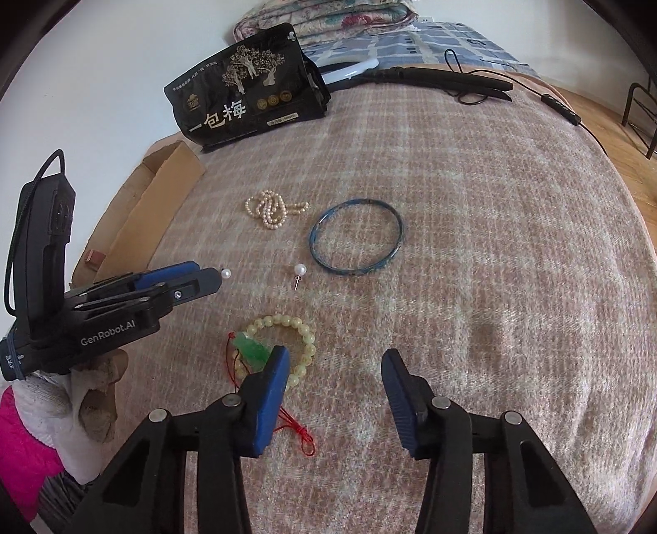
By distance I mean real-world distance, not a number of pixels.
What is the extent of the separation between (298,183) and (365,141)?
0.279ft

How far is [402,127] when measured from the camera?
24.5cm

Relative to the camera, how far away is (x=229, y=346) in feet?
0.575

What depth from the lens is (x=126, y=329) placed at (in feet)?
0.309

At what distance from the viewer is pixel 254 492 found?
0.115m

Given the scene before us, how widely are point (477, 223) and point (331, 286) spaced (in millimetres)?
116

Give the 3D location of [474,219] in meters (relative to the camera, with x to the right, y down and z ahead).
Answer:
(0.106, -0.036, 0.162)

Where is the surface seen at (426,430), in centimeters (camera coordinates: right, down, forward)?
(3.0, 4.9, 6.2)

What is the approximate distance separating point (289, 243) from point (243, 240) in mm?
51

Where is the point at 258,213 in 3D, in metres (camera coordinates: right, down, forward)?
(-0.067, -0.052, 0.235)

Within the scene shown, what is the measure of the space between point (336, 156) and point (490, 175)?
15.1cm

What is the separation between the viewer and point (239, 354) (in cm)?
16.7

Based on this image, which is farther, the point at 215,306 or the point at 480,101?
the point at 480,101

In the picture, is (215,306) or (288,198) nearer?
(215,306)

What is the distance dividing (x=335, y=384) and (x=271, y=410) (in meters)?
0.071

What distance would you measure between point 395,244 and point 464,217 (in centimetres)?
5.7

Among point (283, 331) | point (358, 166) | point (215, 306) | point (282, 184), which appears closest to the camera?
point (283, 331)

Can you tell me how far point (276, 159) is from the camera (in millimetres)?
277

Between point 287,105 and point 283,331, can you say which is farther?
point 287,105

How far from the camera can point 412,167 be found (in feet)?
0.673

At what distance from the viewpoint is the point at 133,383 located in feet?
0.628

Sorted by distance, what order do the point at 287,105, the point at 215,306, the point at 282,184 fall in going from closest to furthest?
1. the point at 215,306
2. the point at 282,184
3. the point at 287,105

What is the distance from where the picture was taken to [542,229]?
0.458 feet
